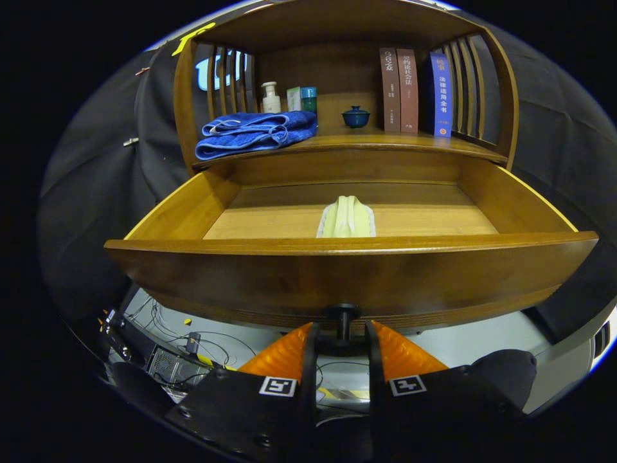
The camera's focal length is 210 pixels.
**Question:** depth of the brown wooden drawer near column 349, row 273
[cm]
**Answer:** 10.9 cm

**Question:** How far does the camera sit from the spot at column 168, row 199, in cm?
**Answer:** 24.3 cm

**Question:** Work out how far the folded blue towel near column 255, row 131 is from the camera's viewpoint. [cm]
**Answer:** 27.9 cm

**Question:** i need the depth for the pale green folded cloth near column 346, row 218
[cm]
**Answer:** 23.9 cm

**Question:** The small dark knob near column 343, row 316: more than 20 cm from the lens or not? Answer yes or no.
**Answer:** No

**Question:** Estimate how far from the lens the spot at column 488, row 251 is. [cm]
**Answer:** 8.3 cm

